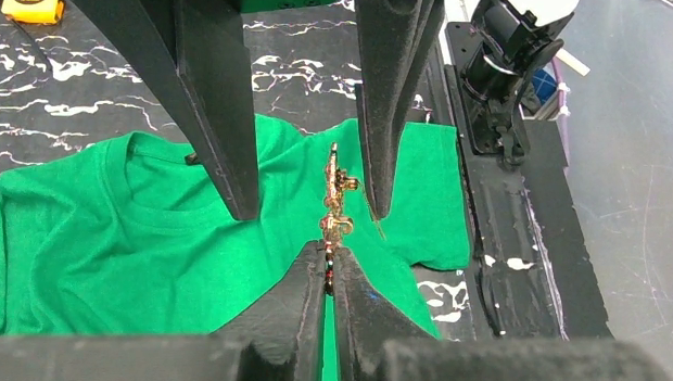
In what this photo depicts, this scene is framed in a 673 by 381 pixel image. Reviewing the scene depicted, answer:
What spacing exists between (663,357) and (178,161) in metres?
0.529

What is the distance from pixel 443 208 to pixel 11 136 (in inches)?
17.76

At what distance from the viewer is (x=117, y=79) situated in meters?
0.519

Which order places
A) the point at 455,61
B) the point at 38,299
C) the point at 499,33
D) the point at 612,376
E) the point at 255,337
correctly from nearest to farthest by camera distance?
1. the point at 612,376
2. the point at 255,337
3. the point at 38,299
4. the point at 499,33
5. the point at 455,61

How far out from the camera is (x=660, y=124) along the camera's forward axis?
60.3 centimetres

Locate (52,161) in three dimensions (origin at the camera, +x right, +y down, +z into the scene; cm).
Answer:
(-28.5, -2.9, 46.8)

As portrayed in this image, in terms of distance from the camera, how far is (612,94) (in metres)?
0.613

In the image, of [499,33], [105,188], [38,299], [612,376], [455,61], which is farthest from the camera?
[455,61]

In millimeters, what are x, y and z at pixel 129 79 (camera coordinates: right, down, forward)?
(-230, -123, 521)

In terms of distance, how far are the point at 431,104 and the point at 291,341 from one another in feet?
1.716

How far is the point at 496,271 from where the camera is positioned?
484 millimetres

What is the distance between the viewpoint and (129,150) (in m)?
0.476

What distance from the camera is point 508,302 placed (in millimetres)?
471

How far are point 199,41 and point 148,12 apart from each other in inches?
0.90

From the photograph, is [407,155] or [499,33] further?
[407,155]

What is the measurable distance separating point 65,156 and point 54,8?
0.195 m

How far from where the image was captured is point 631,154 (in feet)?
1.882

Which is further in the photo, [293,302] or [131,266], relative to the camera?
[131,266]

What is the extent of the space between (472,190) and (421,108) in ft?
0.385

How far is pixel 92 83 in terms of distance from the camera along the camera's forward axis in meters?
0.513

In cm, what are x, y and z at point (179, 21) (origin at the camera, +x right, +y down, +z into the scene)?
(-4.3, -4.6, 12.9)

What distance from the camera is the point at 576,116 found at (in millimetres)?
588

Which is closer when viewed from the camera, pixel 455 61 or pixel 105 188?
pixel 105 188
